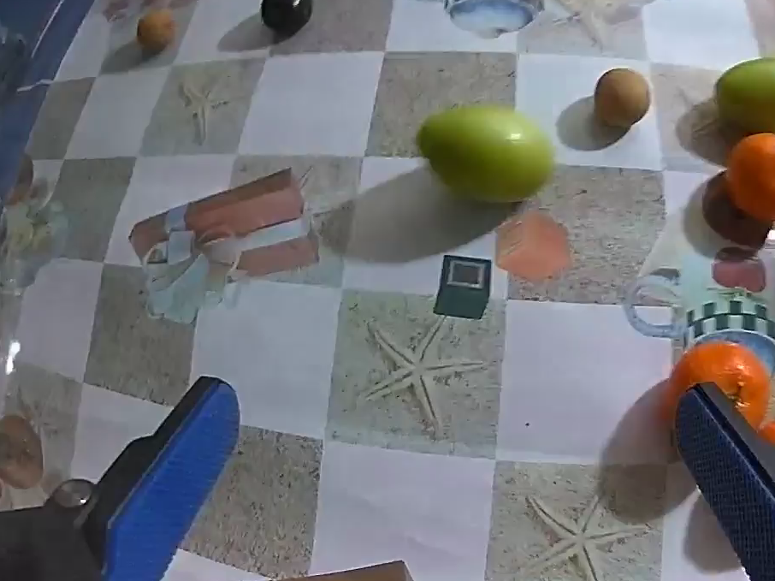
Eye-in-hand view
Input: Does the green fruit at (488, 152) have a width below 6.4 centimetres?
Output: yep
Input: The orange fruit at (764, 179) is the destination. Which way should the green fruit at (488, 152) be pushed: left or right?
Output: right
Input: Across the image, toward the black ball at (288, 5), which way does the orange fruit at (764, 179) need to go? Left or right?
Output: left
Input: To get the black ball onto the orange fruit at (764, 179), is the required image direction down or up?
Output: down
Input: Moving the black ball toward the green fruit at (488, 152): up or down, as seen in the picture?
Output: down
Input: To get the black ball over to the orange fruit at (764, 179), would it have to move closer to the camera or farther from the camera?
Output: closer
